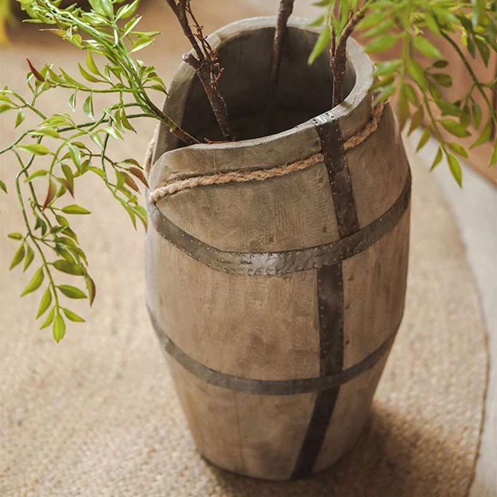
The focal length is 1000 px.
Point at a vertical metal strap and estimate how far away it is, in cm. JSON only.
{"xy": [328, 294], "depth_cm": 94.0}
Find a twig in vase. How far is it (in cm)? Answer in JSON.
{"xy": [342, 54], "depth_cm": 87.9}
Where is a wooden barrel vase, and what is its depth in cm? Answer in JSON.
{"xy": [279, 256], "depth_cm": 91.5}
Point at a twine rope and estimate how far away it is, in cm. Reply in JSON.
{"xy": [257, 173], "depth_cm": 88.7}
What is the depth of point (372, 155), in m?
0.918
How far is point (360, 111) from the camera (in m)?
0.898
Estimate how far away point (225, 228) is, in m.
0.914
